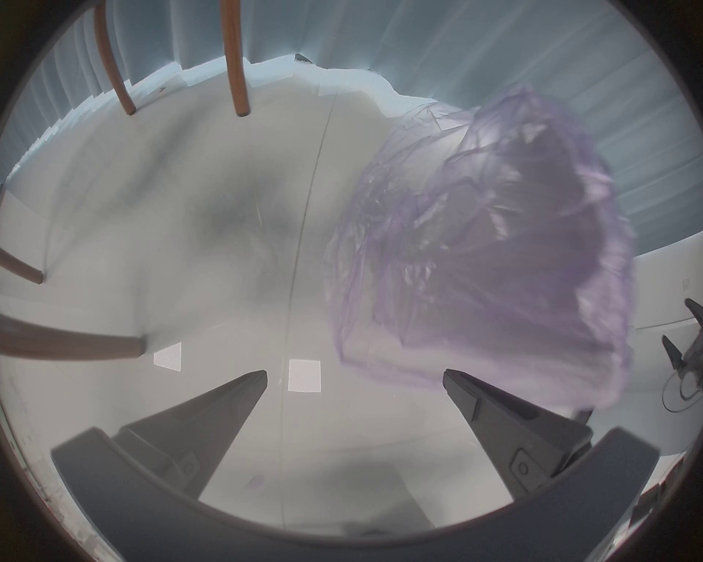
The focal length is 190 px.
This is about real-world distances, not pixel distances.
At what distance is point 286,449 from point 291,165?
42.9cm

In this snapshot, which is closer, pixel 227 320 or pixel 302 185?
pixel 227 320

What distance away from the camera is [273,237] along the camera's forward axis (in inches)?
9.71

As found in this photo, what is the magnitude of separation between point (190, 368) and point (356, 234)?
30.1 centimetres

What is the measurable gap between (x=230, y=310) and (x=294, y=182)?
210mm

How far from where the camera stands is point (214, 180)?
229 mm

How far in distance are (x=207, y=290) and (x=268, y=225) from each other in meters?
0.120

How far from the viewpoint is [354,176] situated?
1.010 feet

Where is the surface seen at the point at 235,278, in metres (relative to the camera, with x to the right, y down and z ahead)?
(-0.150, -0.005, 0.223)

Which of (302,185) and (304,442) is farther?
(302,185)

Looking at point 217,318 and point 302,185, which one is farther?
point 302,185

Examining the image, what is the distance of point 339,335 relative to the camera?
253mm

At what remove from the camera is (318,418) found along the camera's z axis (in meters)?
0.224

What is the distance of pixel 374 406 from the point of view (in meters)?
0.250

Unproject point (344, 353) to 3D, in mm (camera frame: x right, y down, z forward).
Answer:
(-9, 99, 251)

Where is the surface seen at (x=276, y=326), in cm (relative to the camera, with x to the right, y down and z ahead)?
(-9.6, 5.6, 23.0)

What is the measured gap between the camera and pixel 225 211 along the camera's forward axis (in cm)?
23.0

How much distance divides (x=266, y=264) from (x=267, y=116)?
30.6 cm

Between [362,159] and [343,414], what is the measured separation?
430 mm

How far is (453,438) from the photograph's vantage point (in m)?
0.280

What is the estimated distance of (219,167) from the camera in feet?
0.771
